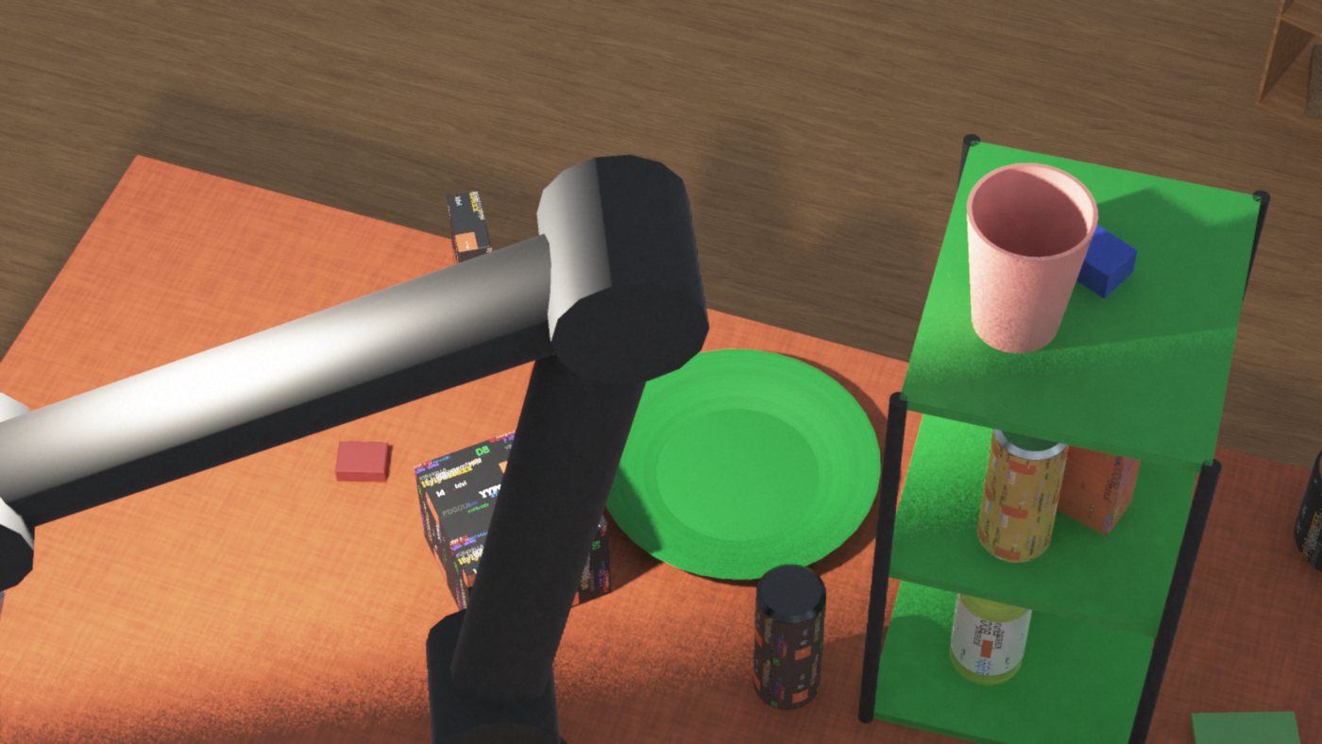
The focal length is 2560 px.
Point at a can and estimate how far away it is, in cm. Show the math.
Location: (1020, 496)
Edges: (983, 492), (1056, 506)
Size in the image = √((1056 - 983)² + (506 - 492)²) = 74 px
Physical size ≈ 5.2 cm
Distance from the camera = focal length · physical size / size in the image = 2560 · 5.2 / 74 = 179.9 cm
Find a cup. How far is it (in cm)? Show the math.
Location: (1028, 227)
Edges: (1032, 163), (1032, 350)
Size in the image = 350 - 163 = 187 px
Physical size ≈ 12.5 cm
Distance from the camera = focal length · physical size / size in the image = 2560 · 12.5 / 187 = 171.1 cm
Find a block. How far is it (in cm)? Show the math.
Location: (362, 461)
Edges: (336, 461), (387, 462)
Size in the image = √((387 - 336)² + (462 - 461)²) = 51 px
Physical size ≈ 4.3 cm
Distance from the camera = focal length · physical size / size in the image = 2560 · 4.3 / 51 = 215.8 cm
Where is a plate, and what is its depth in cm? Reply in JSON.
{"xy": [744, 465], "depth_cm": 214.7}
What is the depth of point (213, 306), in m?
2.27
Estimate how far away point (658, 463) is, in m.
2.15
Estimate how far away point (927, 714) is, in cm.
199.1
